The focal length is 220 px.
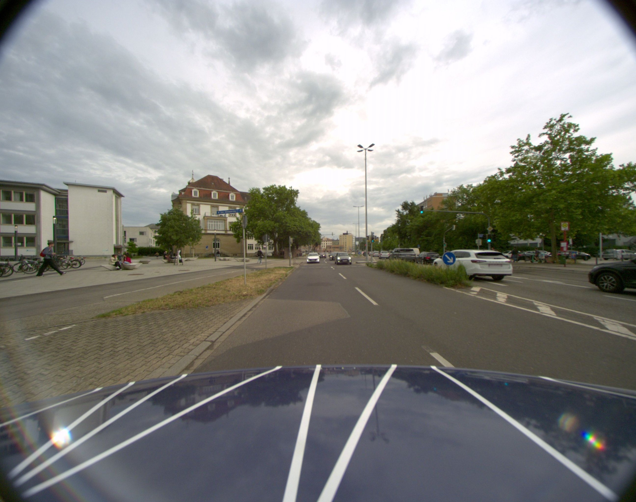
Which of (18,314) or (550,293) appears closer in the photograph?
(18,314)

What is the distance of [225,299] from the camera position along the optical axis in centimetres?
733

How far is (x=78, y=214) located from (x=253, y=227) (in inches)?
1102

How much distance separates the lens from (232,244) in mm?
57265

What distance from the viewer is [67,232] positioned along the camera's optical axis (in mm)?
36543

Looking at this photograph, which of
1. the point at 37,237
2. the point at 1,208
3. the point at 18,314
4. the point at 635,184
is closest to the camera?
the point at 18,314

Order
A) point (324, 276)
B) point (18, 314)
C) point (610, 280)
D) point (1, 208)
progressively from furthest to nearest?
point (1, 208), point (324, 276), point (610, 280), point (18, 314)

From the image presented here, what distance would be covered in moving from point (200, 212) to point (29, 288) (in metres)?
52.5

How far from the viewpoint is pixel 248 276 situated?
13.8 meters

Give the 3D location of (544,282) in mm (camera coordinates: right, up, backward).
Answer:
(11027, -1429, -10929)

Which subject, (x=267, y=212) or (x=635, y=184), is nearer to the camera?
(x=635, y=184)

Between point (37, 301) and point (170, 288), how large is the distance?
3.55 metres

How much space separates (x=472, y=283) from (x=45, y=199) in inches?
2106

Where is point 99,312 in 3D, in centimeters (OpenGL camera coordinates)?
(-582, -157, -593)

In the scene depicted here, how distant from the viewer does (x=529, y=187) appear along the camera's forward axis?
20.0 metres

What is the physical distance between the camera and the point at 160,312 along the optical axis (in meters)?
5.85

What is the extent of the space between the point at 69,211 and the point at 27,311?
153ft

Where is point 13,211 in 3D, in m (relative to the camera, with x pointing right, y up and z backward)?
(-42.61, 5.83, -31.08)

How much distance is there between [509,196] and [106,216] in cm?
5795

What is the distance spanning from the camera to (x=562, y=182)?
19.4 m

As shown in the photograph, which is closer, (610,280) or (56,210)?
(610,280)

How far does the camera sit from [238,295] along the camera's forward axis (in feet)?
27.2

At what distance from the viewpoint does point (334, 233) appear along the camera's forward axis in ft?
194
